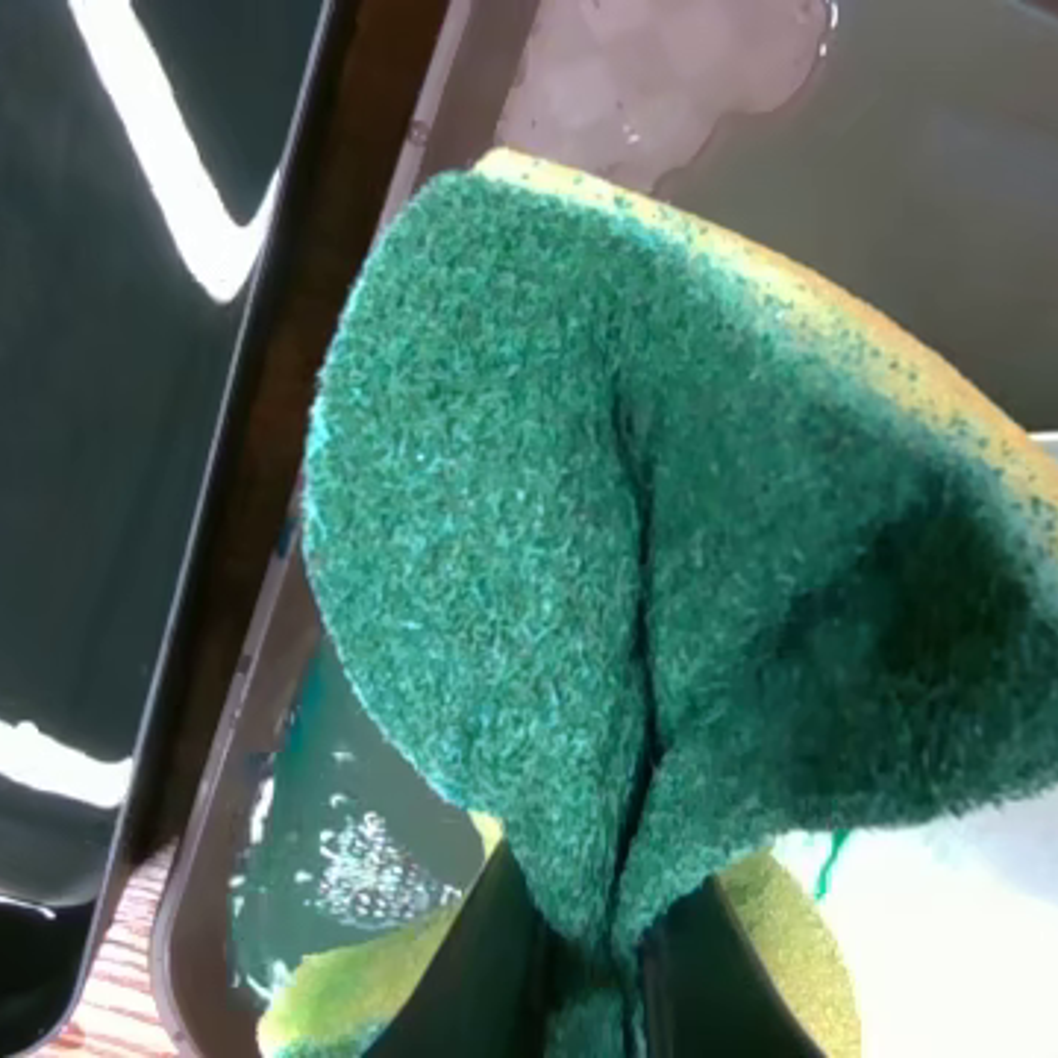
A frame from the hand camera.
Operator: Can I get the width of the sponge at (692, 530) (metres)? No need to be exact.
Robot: 0.06
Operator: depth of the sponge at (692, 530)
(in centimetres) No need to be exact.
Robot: 8
